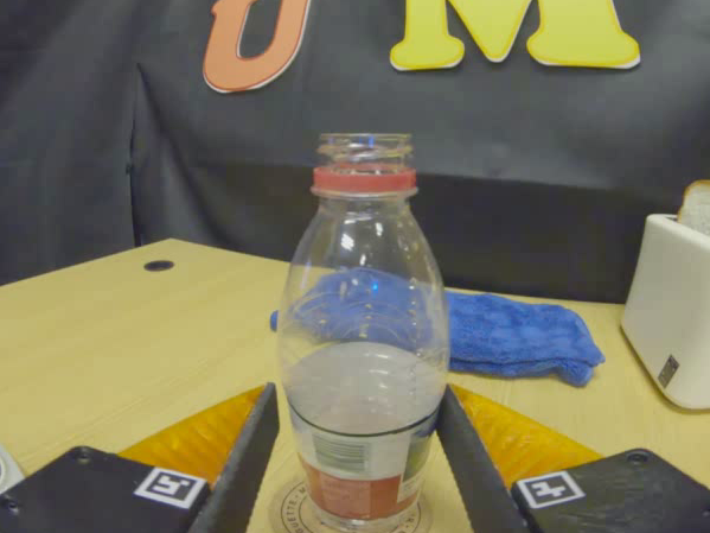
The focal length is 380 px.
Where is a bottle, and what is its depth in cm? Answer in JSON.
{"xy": [362, 329], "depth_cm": 10.4}
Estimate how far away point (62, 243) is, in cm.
91.5
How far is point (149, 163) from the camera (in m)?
1.003
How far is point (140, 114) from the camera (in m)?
1.012
